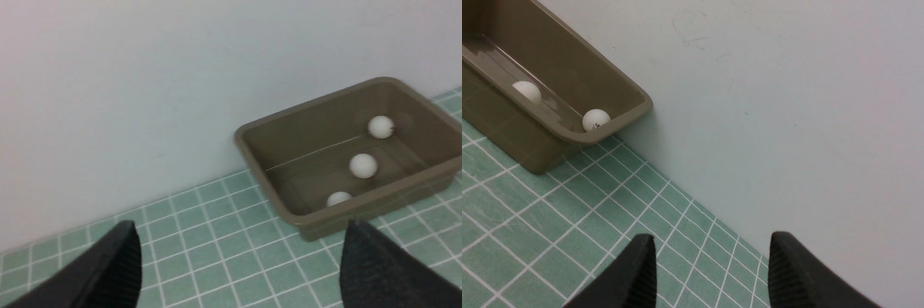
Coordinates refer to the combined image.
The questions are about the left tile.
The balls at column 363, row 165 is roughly 4.3 cm across.
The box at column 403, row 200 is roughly 21.3 cm across.
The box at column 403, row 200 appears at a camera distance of 61.1 cm.
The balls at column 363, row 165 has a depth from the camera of 65.7 cm.
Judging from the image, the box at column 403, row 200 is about 30.3 cm long.
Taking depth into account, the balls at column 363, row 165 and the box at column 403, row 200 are 7.9 cm apart.
